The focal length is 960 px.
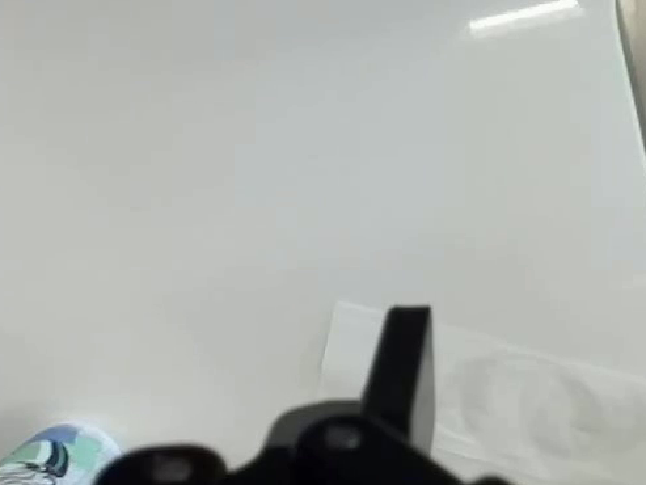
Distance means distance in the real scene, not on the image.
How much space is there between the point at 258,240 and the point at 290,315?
0.050 metres

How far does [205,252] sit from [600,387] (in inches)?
9.78

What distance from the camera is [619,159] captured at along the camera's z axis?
506 millimetres

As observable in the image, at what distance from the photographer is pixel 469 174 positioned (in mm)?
532

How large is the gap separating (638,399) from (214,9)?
1.077 ft

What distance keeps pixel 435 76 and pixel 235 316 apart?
0.195 meters

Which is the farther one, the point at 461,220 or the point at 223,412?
the point at 223,412

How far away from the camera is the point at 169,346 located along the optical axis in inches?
24.55

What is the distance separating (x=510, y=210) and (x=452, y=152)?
4.6 centimetres

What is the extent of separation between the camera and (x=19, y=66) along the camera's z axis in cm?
58.3

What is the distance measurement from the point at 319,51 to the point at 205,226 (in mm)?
128

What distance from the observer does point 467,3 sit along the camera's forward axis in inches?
19.66

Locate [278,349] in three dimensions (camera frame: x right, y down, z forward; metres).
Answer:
(-0.025, 0.065, 0.604)

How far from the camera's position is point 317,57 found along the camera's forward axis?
1.747 ft

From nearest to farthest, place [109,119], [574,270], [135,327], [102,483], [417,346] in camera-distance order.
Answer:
1. [102,483]
2. [417,346]
3. [574,270]
4. [109,119]
5. [135,327]

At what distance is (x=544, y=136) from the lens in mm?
513

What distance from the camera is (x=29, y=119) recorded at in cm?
59.3

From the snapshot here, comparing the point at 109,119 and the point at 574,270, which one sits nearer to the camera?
the point at 574,270

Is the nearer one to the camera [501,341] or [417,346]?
[417,346]

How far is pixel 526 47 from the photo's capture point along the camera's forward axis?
499mm

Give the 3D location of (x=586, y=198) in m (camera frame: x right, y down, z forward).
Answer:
(0.145, -0.024, 0.518)

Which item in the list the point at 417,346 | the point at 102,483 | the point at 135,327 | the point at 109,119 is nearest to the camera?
the point at 102,483

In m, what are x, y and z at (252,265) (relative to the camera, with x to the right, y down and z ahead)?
(-0.040, 0.013, 0.588)
